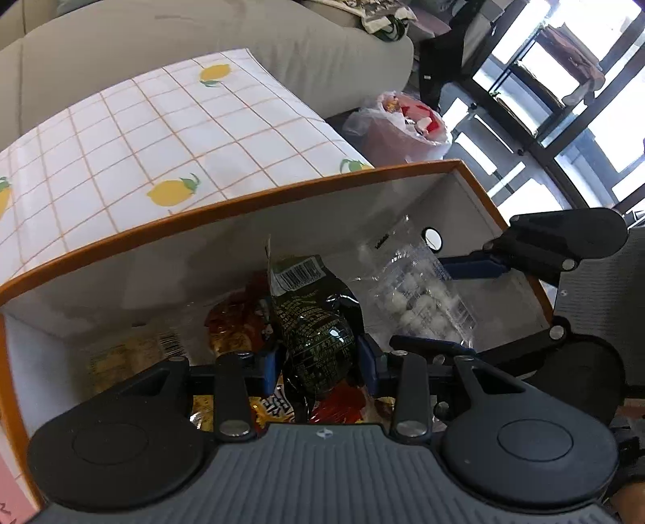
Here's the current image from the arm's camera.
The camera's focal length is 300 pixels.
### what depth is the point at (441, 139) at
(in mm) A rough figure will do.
719

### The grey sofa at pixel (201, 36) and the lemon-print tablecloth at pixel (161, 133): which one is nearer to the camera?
lemon-print tablecloth

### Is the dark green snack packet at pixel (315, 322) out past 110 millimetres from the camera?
yes

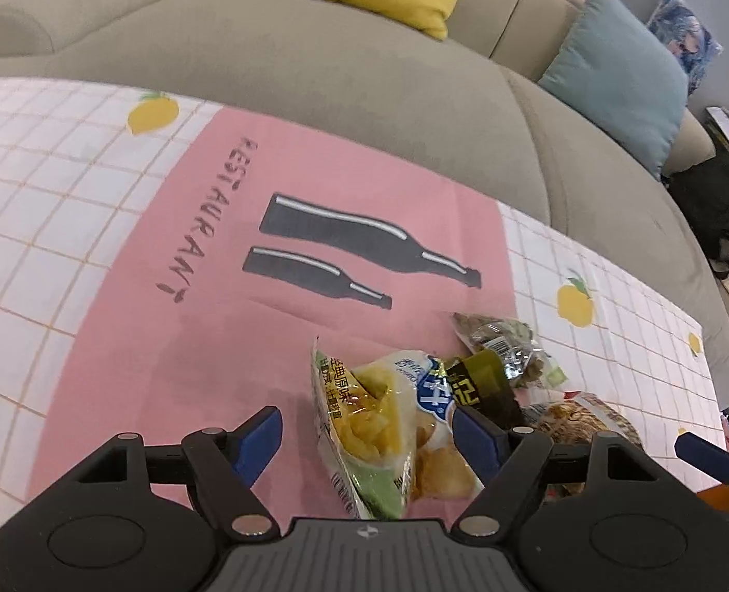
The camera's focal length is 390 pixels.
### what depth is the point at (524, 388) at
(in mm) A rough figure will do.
251

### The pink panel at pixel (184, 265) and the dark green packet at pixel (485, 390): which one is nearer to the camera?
dark green packet

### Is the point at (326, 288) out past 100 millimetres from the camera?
yes

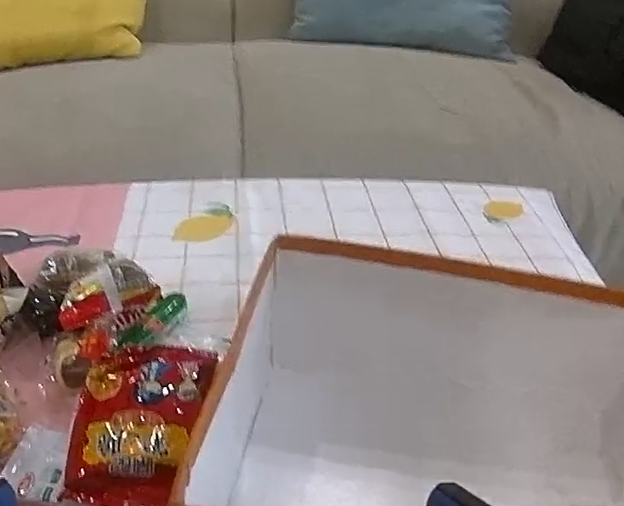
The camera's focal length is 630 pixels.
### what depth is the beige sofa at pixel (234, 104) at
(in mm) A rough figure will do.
921

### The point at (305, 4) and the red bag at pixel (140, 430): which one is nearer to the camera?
red bag at pixel (140, 430)

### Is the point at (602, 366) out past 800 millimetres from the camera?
no

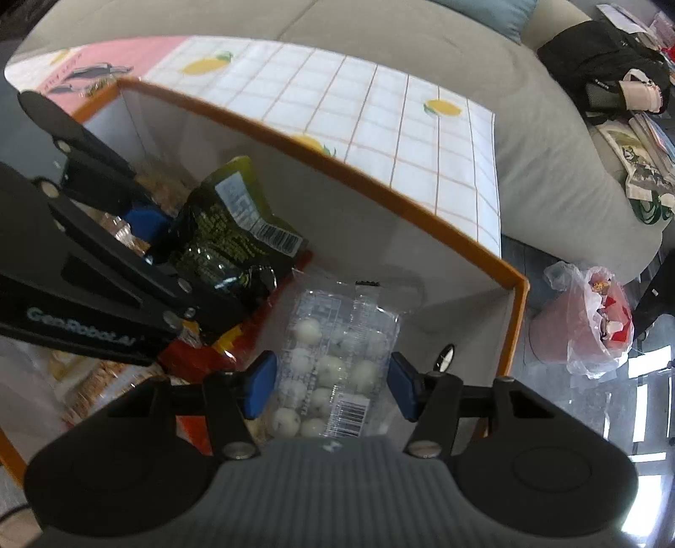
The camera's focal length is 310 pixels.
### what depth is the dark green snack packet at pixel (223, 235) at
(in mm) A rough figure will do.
148

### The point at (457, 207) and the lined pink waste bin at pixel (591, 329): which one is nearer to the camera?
point at (457, 207)

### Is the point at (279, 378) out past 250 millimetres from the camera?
no

